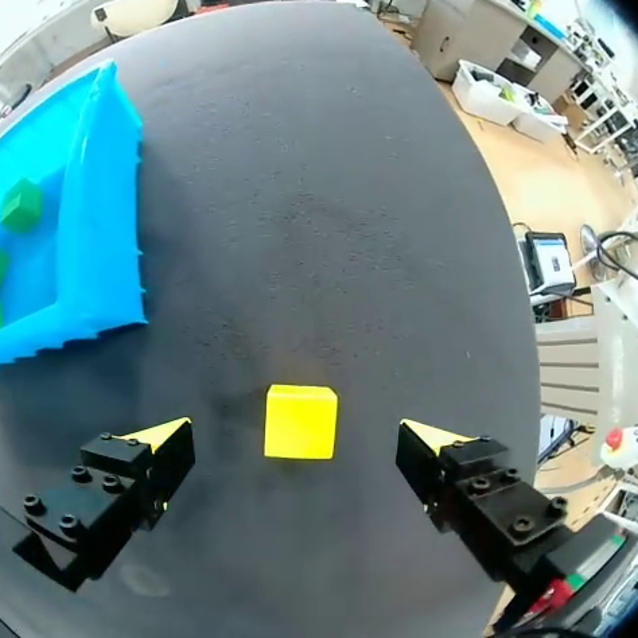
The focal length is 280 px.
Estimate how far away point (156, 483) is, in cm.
7.3
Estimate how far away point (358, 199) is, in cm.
15.8
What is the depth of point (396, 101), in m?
0.168
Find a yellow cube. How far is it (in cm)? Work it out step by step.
Position in the image: (300, 412)
Opposite edges: (265, 420), (334, 424)
Apparent size = sqrt((334 - 265)**2 + (424 - 420)**2) = 69 px
Actual size ~ 3.0 cm
Distance = focal length * actual size / apparent size = 280 * 3.0 / 69 = 12.2 cm
